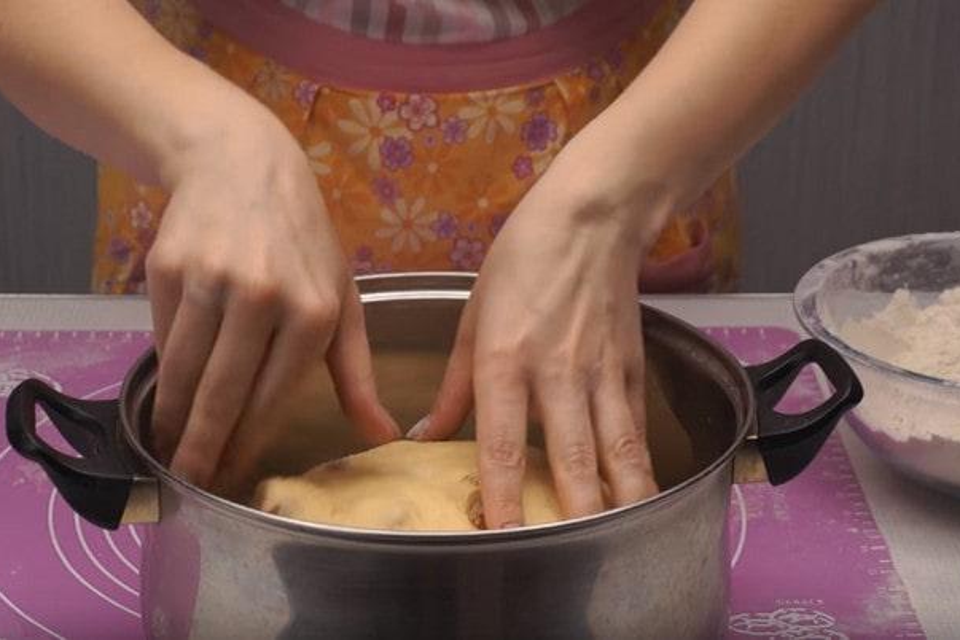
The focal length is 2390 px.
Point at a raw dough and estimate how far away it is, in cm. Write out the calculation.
Location: (403, 491)
Endpoints: (257, 494), (553, 484)
Span in the image = √((553 − 257)² + (494 − 484)²) = 296 px
True span ≈ 12.5 cm
Distance from the camera = focal length × true span / span in the image = 2390 × 12.5 / 296 = 100.9 cm
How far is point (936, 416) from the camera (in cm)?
116.1
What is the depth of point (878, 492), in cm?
119.8
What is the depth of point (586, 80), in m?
1.37
